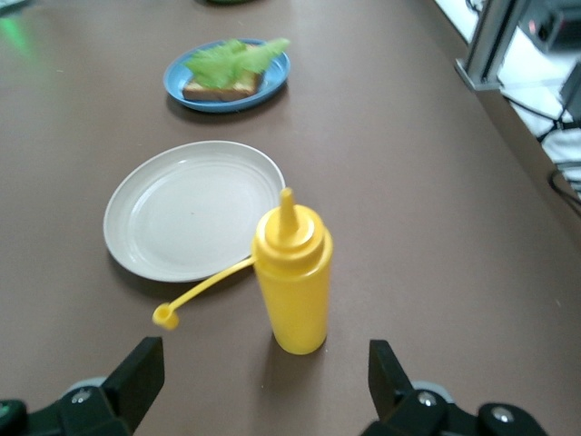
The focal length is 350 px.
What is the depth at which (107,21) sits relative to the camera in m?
0.769

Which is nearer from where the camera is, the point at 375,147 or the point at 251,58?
the point at 375,147

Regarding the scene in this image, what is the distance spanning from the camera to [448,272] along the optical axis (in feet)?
1.091

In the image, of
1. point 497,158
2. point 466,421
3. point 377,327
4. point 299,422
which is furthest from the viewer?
point 497,158

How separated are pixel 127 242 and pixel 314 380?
23.2cm

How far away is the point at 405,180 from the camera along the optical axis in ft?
1.350

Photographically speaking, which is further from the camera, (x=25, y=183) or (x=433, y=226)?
(x=25, y=183)

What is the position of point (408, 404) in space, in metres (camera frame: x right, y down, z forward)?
(0.034, 0.054, 0.102)

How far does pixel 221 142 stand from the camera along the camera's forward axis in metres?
0.436

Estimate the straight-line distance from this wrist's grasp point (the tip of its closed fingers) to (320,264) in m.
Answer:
0.050

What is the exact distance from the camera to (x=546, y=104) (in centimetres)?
49.4

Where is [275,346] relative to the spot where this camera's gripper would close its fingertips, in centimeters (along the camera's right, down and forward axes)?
(-0.4, 4.9, 13.5)

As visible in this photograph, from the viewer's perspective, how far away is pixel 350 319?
1.017 feet

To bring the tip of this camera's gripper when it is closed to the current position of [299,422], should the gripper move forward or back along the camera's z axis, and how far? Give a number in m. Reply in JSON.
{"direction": "forward", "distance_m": 0.098}

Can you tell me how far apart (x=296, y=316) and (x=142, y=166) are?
292 millimetres

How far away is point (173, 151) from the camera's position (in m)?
0.433

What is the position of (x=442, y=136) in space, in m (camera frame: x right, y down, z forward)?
(0.195, -0.108, 0.456)

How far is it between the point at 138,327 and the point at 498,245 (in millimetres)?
354

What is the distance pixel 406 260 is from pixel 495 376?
0.119m

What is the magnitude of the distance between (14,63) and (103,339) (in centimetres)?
65.3

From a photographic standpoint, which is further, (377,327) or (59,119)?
(59,119)

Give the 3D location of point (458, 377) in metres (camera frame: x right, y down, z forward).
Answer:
(0.131, 0.124, 0.274)

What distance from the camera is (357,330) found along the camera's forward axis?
0.994ft

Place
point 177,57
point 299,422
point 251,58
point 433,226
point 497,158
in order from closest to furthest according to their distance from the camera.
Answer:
1. point 299,422
2. point 433,226
3. point 497,158
4. point 251,58
5. point 177,57

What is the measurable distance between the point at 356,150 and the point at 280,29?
1.266 feet

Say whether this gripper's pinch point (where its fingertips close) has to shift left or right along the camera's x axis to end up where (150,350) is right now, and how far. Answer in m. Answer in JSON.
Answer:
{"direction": "left", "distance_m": 0.045}

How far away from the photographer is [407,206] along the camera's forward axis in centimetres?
38.6
